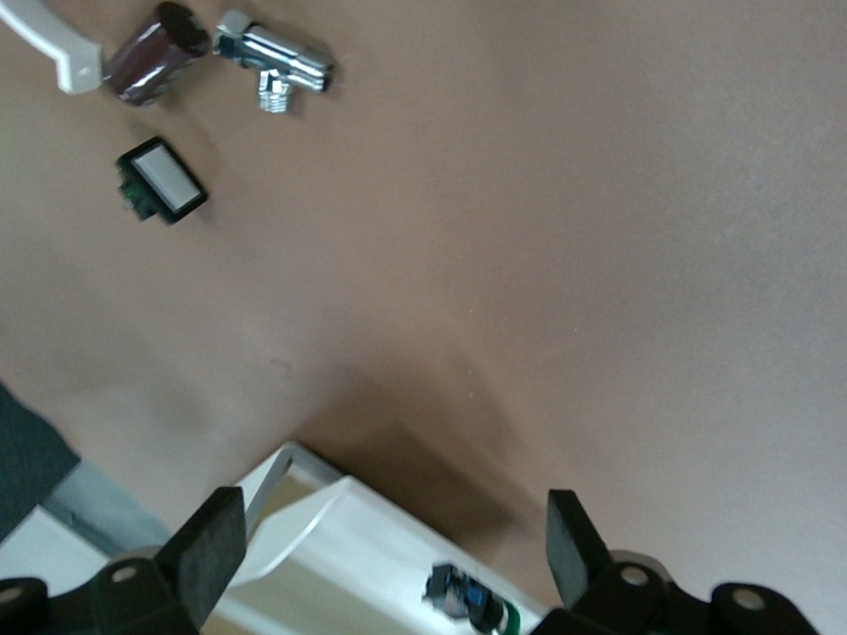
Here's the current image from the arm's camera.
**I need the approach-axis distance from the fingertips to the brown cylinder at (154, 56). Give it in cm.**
roughly 12.6 cm

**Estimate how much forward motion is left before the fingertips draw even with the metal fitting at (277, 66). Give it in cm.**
roughly 11.4 cm

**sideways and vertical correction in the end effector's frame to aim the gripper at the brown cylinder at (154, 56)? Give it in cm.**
left 13.7 cm, then up 19.6 cm

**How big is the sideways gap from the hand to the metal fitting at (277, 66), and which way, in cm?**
left 6.7 cm

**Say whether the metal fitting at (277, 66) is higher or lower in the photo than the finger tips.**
higher

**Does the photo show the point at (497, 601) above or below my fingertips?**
below

